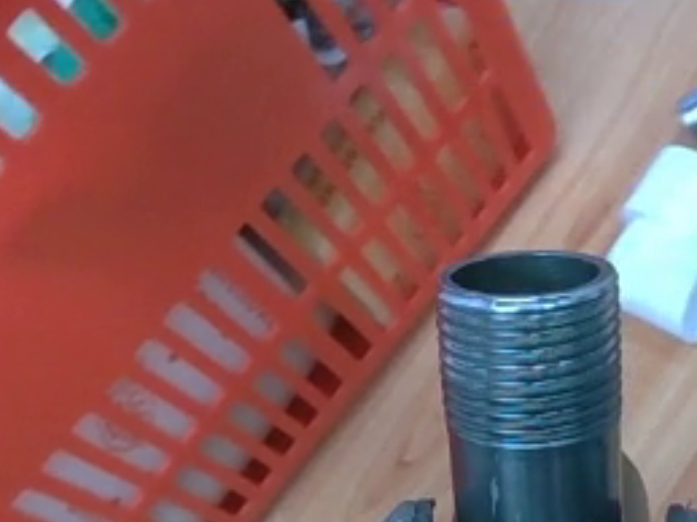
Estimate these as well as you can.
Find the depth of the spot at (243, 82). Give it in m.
0.363
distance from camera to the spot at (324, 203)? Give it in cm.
41.5
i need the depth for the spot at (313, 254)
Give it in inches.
16.3
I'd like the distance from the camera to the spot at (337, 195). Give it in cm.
41.5
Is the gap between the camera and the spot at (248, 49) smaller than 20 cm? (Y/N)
N
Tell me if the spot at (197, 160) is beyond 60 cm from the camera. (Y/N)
N
